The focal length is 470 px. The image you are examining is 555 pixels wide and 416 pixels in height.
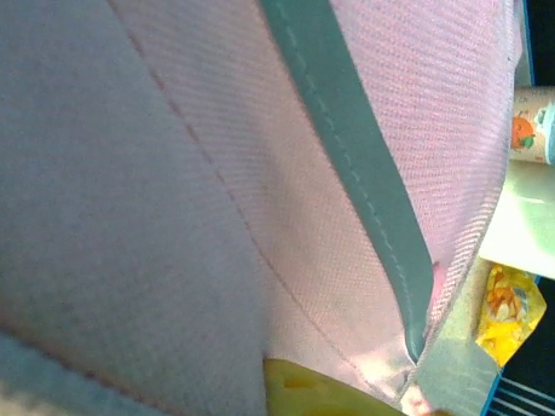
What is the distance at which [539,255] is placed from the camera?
1.658 feet

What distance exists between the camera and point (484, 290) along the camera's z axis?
593 millimetres

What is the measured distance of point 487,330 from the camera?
1.885 feet

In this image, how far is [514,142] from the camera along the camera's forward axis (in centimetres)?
47.5

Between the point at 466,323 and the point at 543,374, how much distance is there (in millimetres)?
325

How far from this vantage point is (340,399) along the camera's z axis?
73mm

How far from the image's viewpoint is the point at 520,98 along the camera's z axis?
469 mm

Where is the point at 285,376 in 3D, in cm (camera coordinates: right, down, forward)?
(0.1, 2.9, 8.2)

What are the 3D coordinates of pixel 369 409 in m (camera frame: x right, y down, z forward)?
(0.014, 0.030, 0.071)

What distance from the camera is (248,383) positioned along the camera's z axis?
7.8cm

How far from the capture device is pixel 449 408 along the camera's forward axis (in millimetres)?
601

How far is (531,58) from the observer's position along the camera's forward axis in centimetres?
58.1

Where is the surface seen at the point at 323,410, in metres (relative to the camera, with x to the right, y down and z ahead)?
(0.007, 0.030, 0.071)
